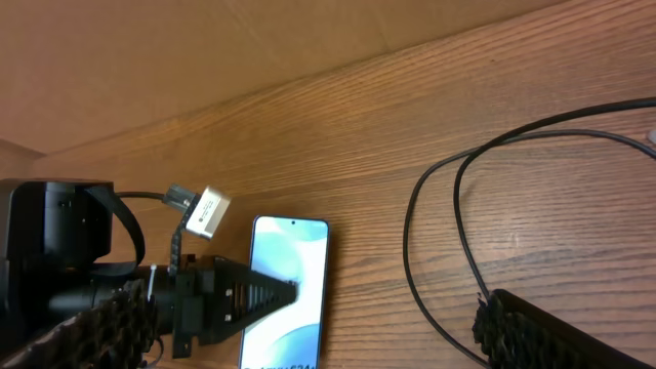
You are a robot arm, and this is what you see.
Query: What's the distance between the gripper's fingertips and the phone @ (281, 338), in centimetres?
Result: It's 27.2 cm.
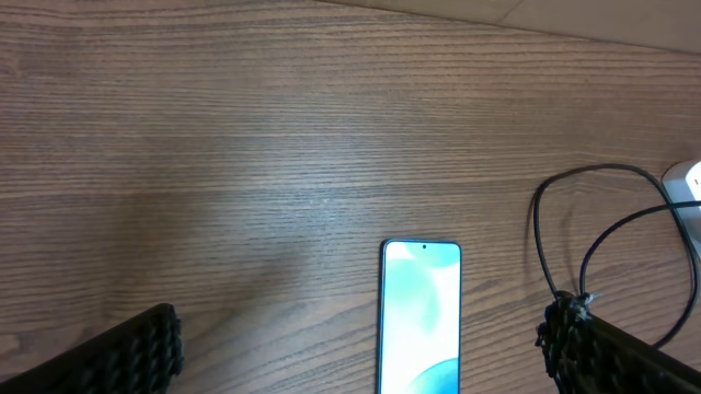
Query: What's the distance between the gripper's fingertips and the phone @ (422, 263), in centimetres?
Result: It's 22.3 cm.
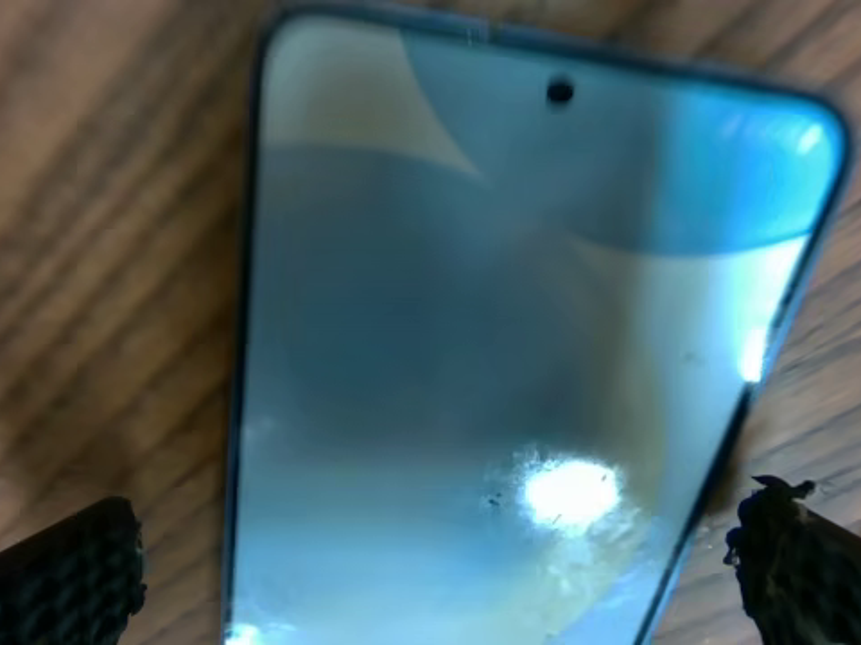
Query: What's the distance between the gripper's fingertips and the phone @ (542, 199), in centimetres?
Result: It's 5.6 cm.
